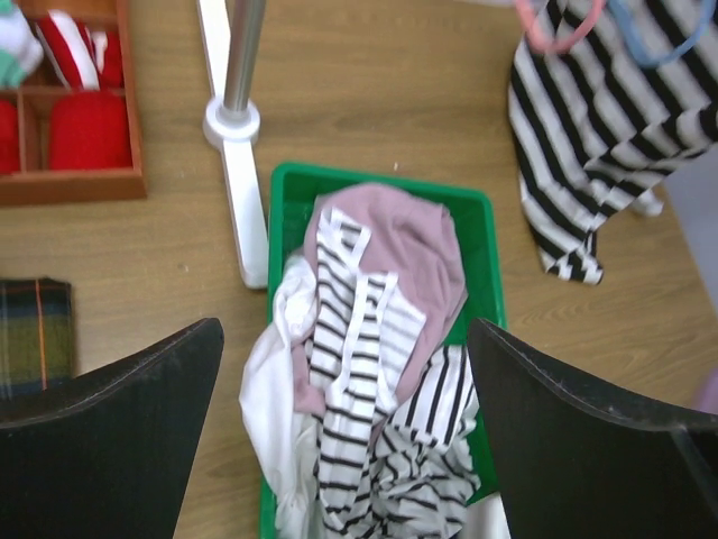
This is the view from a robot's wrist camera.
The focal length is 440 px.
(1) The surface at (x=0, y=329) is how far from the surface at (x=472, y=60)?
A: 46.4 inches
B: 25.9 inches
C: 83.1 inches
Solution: B
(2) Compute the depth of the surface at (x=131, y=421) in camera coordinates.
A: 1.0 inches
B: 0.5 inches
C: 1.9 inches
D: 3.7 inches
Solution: D
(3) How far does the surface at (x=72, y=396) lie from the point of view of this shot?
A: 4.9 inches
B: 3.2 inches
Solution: B
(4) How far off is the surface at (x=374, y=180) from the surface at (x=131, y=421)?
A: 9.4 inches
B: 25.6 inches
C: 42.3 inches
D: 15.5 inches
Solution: D
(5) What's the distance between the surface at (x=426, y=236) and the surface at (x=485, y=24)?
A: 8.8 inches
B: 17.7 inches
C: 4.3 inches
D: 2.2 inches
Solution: B
